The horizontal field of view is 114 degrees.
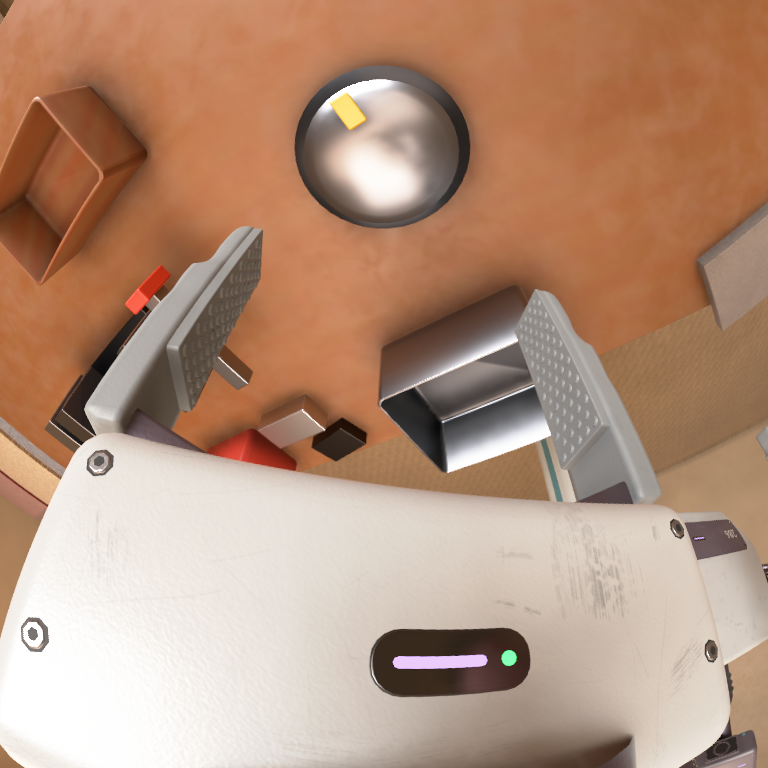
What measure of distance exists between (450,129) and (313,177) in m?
0.116

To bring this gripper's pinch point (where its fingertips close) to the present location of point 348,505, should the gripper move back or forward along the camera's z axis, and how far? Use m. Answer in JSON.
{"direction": "back", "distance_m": 0.094}

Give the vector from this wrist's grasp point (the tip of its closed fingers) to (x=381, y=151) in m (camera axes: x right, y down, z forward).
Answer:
(-0.008, -0.139, 0.117)

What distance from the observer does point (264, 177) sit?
0.315m

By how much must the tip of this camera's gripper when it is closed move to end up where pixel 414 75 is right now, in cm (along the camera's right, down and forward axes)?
(1.8, -20.5, 9.5)

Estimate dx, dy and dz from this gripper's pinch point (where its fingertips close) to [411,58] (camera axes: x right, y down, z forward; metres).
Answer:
(0.017, -0.230, 0.097)

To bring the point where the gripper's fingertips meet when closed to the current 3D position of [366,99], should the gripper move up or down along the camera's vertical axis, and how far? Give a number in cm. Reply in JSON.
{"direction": "up", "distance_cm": 17.1}

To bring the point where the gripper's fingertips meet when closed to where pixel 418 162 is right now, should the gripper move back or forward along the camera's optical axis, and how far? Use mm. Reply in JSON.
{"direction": "forward", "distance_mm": 124}

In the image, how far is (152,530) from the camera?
0.122 feet

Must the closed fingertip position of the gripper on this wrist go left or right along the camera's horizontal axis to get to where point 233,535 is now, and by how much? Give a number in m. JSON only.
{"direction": "left", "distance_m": 0.023}

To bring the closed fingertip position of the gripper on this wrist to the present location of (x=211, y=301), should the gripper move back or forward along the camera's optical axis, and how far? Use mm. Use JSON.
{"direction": "back", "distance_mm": 49}

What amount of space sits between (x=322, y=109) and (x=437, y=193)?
0.115 metres

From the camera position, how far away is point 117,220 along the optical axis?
1.089ft

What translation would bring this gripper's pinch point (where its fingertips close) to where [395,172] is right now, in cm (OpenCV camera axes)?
(0.3, -12.6, 13.0)

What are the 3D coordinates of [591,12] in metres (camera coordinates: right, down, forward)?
(0.178, -0.319, 0.184)

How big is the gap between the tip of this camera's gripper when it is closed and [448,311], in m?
0.288

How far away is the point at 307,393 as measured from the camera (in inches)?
20.23

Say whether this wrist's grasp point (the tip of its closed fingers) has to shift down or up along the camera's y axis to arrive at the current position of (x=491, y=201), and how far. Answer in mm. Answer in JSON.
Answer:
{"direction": "up", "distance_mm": 134}

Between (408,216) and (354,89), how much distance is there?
0.117 m

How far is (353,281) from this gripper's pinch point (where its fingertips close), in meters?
0.266
